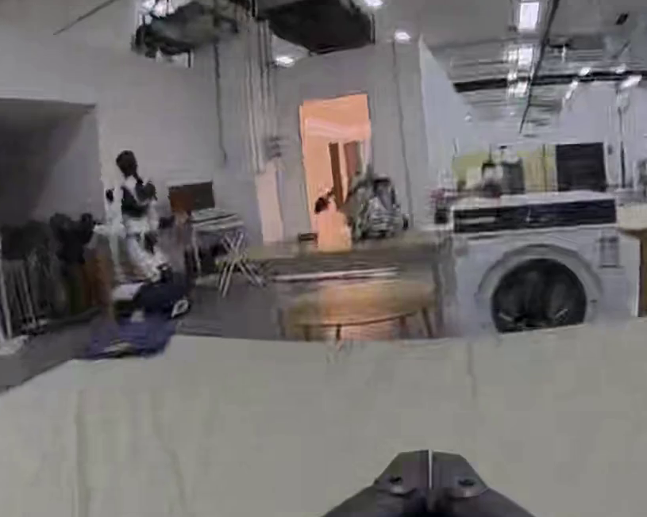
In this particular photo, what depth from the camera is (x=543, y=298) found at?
1.509 m

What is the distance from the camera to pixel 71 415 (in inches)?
33.86

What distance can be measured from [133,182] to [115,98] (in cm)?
193.0

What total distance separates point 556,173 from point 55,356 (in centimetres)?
777.6

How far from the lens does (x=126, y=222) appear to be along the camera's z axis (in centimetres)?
396.0

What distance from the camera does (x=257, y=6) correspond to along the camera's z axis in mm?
5323

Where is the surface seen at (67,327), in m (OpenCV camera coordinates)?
(-2.740, 0.698, 4.353)

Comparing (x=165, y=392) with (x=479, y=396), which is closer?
(x=479, y=396)

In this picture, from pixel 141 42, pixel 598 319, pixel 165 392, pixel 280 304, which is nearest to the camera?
pixel 165 392

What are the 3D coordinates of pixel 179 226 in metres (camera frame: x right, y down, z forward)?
(-1.901, -0.412, 5.813)

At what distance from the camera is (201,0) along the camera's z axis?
5643mm

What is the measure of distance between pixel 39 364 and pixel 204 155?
4158mm

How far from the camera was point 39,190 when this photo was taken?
5.514 metres

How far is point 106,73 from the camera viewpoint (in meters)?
4.986

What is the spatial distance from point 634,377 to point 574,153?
7657mm

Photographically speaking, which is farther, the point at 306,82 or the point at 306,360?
the point at 306,82

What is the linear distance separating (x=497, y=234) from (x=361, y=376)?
816 millimetres

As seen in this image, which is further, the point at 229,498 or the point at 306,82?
the point at 306,82

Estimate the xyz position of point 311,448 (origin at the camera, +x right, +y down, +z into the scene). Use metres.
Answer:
(-0.028, 0.294, 0.669)

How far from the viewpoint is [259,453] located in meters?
0.674

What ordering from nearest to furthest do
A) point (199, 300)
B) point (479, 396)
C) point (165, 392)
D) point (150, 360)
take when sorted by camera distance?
1. point (479, 396)
2. point (165, 392)
3. point (150, 360)
4. point (199, 300)

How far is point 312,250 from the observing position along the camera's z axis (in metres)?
1.853

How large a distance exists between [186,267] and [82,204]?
1.598m
